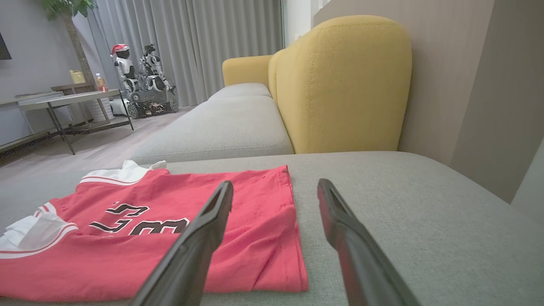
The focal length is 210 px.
I want to know how far the spot at pixel (97,71) is from the yellow cushion near (340,84).
A) 2024mm
B) 8308mm
C) 999mm
D) 4100mm
D
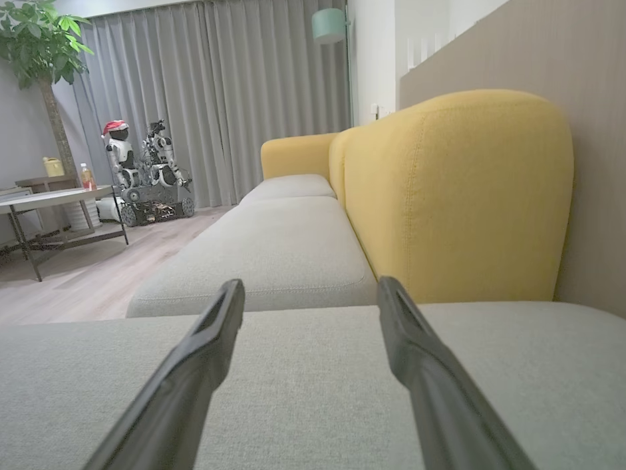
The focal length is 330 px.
I want to know how far the spot at pixel (367,40) is from the spot at pixel (80,200).
A) 2227mm
B) 4285mm
C) 602mm
D) 1158mm
A
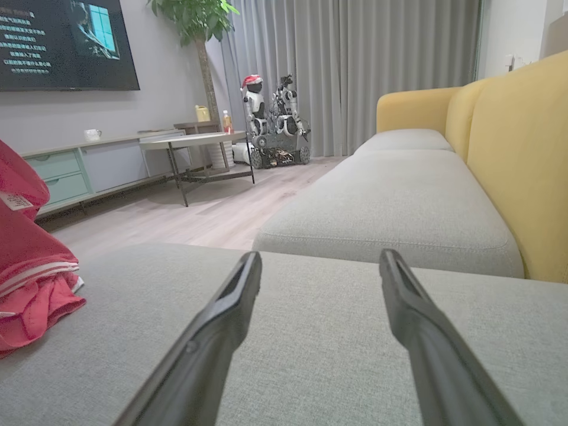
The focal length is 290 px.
I want to know how far the white tag near (12,200) is from the spot at pixel (18,348).
A) 172mm
B) 251mm
A
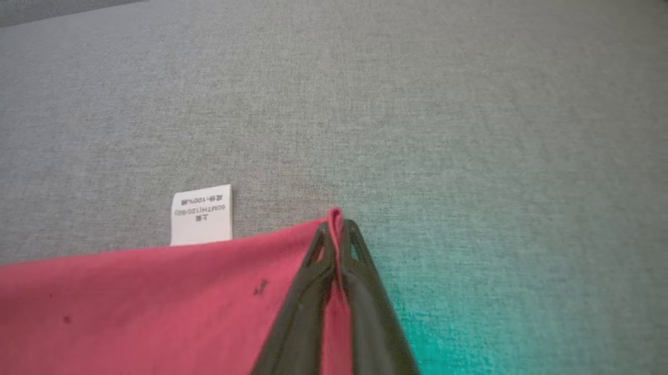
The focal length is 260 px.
I want to know how far the spot at pixel (177,321) is from the spot at pixel (143,185).
A) 16mm
B) 41mm
C) 26mm
D) 67mm
D
